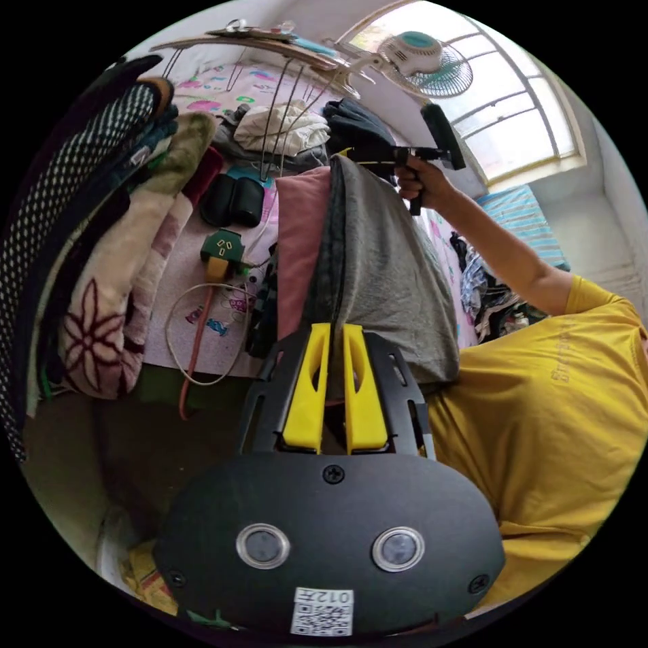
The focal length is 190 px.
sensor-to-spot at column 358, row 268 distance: 18.6 cm.
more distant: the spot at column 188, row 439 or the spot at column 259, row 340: The spot at column 188, row 439.
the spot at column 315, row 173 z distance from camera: 29.4 cm.
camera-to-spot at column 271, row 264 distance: 34.5 cm.
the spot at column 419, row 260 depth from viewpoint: 27.5 cm.
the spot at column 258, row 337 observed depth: 28.1 cm.
